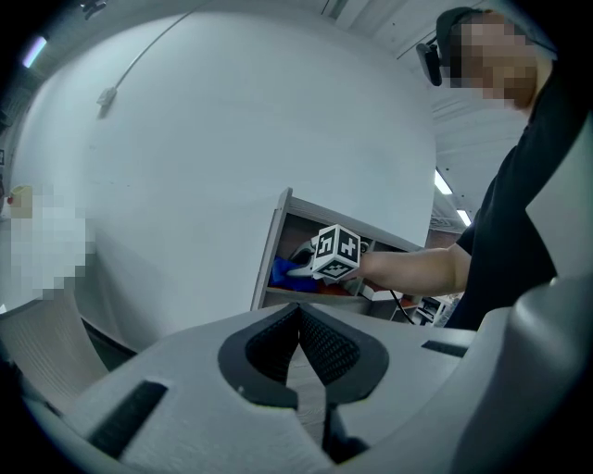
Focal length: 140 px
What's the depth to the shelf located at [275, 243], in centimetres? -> 34.7 cm
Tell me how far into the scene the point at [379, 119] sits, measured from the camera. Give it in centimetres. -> 52.2 cm
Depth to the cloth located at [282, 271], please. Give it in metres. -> 0.365 m
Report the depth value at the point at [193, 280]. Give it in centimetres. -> 41.2 cm
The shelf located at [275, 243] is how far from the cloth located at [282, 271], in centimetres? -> 7.9 cm
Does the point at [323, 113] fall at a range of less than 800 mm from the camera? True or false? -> true
